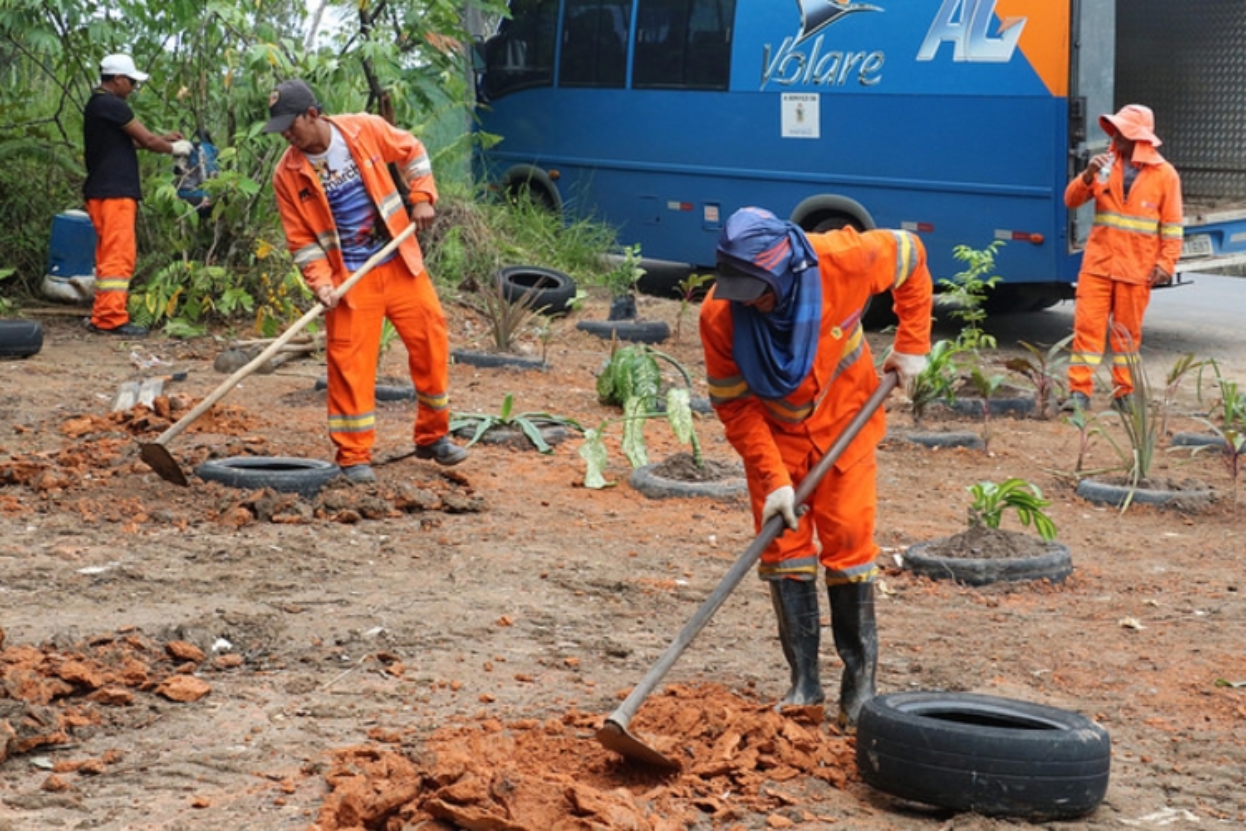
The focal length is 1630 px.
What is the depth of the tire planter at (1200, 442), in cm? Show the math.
Edge pixels: (1170, 438), (1224, 442)
Physical size ≈ 30.2 cm
Size in the image = √((1224 − 1170)² + (442 − 438)²) = 54 px
Distance = focal length × physical size ÷ size in the image = 1630 × 30.2 ÷ 54 = 911.6 cm
